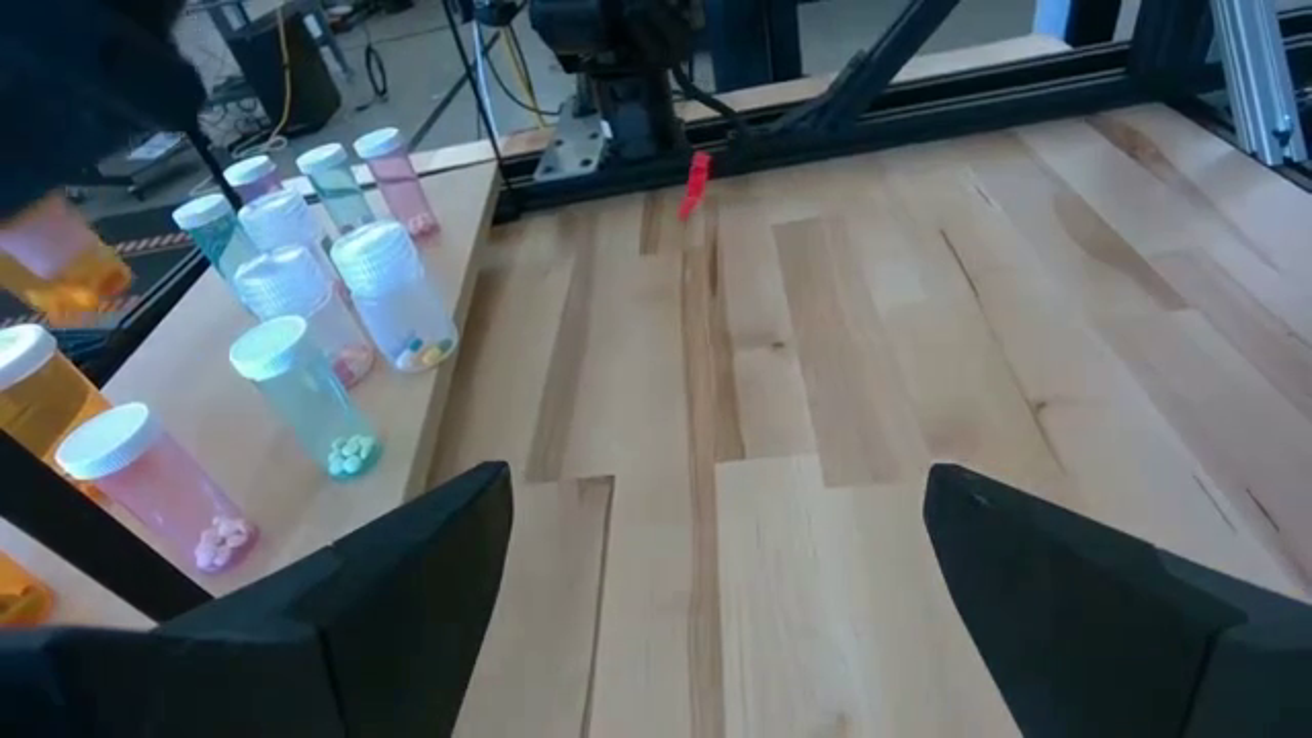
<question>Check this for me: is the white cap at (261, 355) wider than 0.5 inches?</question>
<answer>yes</answer>
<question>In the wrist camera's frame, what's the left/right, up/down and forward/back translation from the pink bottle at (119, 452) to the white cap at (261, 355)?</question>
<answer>right by 1.1 inches, up by 1.2 inches and forward by 1.0 inches</answer>
